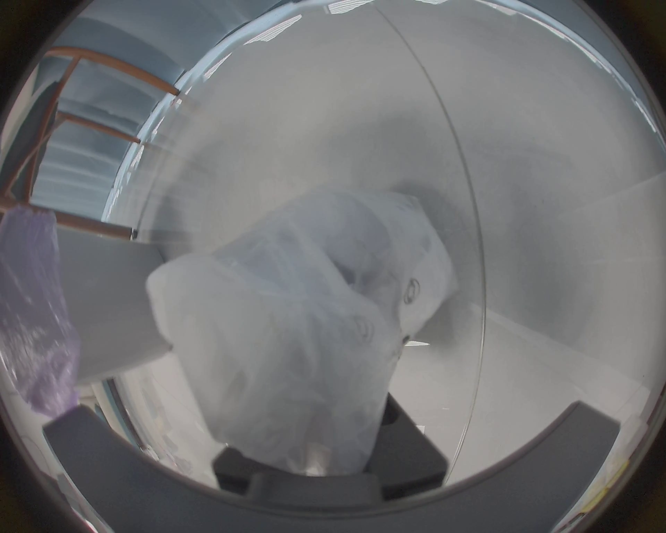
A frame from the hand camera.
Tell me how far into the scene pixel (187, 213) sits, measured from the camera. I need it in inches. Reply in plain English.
Pixel (187, 213) lies at roughly 7.1 in from the camera.

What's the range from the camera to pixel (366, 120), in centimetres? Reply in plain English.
Pixel (366, 120) has a depth from the camera of 10.8 cm.

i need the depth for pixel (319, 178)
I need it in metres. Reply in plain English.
The z-distance from the camera to pixel (319, 178) is 0.119 m.

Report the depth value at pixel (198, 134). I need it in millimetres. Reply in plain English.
Pixel (198, 134) appears at a camera distance of 191 mm.

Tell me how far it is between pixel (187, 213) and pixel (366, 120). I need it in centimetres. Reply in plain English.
A straight line from pixel (187, 213) to pixel (366, 120) would be 22.1 cm long.

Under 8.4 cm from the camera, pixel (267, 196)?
no

